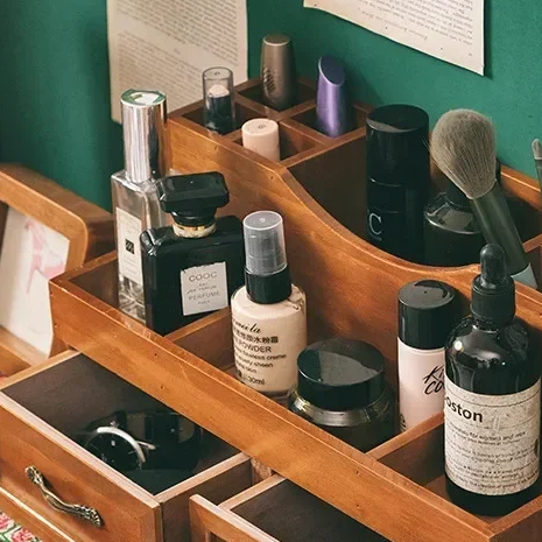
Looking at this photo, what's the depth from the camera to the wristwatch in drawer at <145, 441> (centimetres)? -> 141.0
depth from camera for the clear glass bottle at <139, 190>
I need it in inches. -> 56.1
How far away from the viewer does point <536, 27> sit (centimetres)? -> 133.5
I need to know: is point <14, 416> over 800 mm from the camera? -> yes
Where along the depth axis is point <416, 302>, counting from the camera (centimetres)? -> 129.8
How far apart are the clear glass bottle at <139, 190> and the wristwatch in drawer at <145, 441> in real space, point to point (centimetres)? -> 14.2
